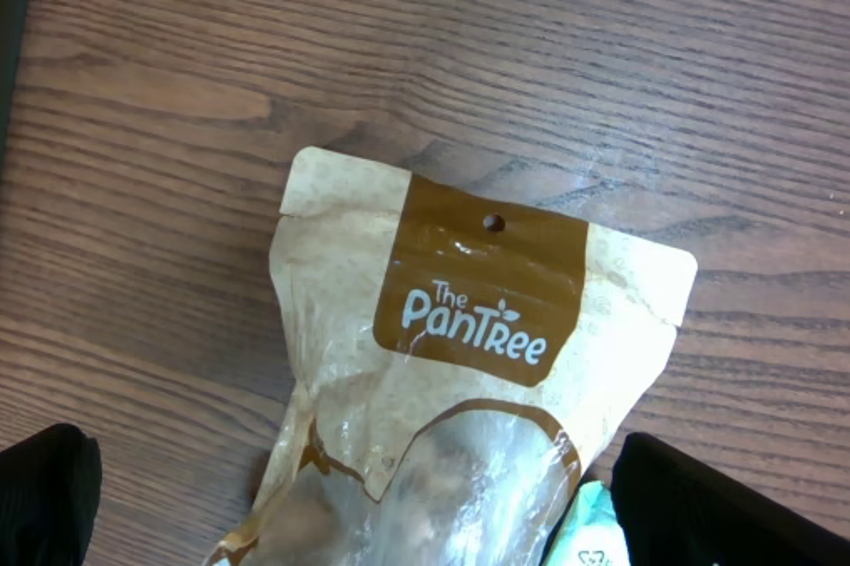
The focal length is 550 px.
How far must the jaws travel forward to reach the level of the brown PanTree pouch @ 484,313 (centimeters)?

8.6 cm or so.

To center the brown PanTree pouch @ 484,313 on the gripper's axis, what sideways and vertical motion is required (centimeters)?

Go 4.5 cm right and 2.2 cm down.

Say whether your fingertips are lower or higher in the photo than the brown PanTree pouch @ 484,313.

In the photo, the fingertips appear lower than the brown PanTree pouch @ 484,313.

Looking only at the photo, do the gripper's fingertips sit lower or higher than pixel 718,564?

In the photo, the gripper's fingertips appear higher than pixel 718,564.

